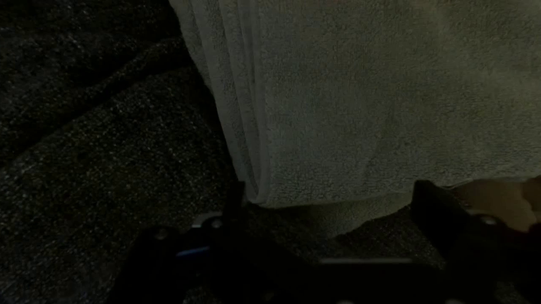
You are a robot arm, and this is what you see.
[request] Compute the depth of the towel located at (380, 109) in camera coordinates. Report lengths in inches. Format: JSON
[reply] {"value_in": 8.0}
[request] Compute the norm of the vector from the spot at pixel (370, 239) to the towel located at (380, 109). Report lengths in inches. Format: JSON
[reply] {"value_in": 4.5}
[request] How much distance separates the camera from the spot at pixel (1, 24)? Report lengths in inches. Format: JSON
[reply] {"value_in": 8.4}
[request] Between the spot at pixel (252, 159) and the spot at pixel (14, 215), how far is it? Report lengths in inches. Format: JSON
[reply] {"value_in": 5.4}
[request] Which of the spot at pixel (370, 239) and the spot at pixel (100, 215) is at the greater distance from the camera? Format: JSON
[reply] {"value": "spot at pixel (370, 239)"}
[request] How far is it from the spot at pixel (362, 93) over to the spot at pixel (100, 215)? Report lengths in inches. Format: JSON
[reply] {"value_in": 7.1}
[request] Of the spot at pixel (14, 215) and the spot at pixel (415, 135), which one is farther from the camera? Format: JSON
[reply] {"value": "spot at pixel (415, 135)"}
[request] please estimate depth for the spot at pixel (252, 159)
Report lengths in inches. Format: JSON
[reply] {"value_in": 7.7}
